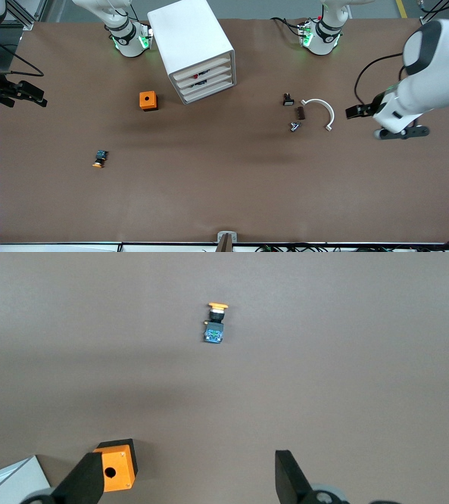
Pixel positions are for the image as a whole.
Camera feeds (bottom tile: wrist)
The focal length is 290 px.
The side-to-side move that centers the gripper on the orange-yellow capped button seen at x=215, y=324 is 3 centimetres to the right.
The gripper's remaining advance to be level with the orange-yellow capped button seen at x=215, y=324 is 42 centimetres.
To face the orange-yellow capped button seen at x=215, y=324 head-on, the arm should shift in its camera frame up.
